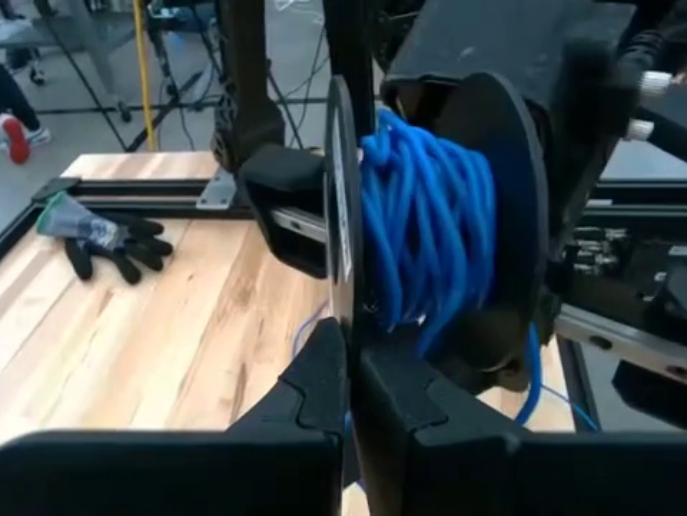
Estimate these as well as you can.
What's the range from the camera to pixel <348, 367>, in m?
0.086 m, roughly.
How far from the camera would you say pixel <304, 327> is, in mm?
It's about 508 mm away.
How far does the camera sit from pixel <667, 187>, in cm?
About 59.0 cm.
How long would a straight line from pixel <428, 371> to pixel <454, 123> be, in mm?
85 mm
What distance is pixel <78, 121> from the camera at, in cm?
267.8 cm from the camera.
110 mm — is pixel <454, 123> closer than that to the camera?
No.
